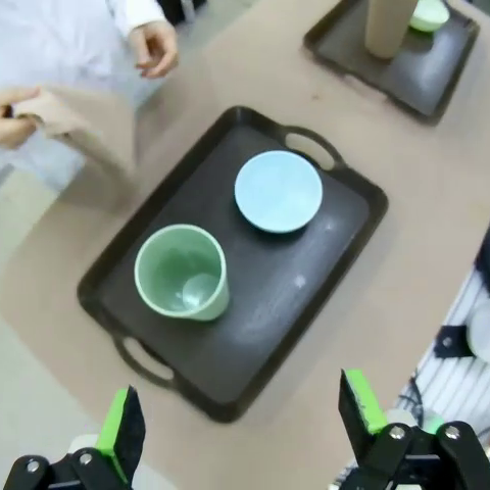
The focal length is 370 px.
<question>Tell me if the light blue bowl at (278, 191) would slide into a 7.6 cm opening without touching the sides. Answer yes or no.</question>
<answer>No</answer>
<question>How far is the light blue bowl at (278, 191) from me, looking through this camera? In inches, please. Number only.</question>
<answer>18.5</answer>
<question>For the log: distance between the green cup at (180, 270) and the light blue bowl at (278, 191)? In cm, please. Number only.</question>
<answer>16.1</answer>
